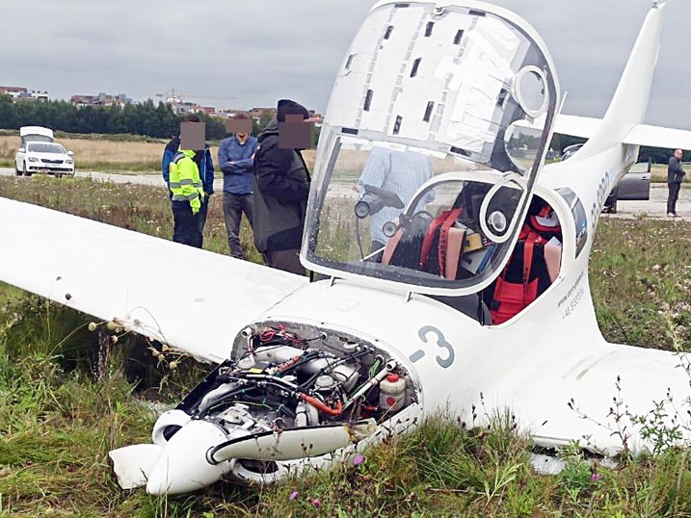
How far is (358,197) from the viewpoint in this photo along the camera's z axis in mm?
4796

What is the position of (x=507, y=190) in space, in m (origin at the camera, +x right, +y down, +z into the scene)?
(0.91, -0.39, 4.66)

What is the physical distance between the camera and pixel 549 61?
4.79m

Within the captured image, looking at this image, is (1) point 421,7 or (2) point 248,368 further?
(1) point 421,7

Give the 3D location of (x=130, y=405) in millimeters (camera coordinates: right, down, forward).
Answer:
(-1210, 828, 4708)

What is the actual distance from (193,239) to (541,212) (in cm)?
470

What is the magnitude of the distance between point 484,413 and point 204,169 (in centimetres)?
591

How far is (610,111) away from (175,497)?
627 centimetres

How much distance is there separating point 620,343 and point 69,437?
4.59 m

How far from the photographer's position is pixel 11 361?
529cm

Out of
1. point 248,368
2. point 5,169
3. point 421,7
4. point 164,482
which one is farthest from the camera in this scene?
point 5,169

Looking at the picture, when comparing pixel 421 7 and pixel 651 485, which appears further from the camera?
pixel 421 7

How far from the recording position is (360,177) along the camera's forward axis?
476cm

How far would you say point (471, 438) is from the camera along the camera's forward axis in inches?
160

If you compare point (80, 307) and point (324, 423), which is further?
point (80, 307)

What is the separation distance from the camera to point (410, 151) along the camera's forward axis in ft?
14.9

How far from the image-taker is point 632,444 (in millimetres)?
3990

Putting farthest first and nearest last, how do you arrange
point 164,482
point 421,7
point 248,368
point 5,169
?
point 5,169, point 421,7, point 248,368, point 164,482

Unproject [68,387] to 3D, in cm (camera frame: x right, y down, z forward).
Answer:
(-161, 75, 486)

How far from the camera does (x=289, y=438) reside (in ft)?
11.0

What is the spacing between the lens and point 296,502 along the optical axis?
339 cm

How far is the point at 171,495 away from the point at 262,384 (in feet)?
1.95

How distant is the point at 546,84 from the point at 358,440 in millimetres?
2427
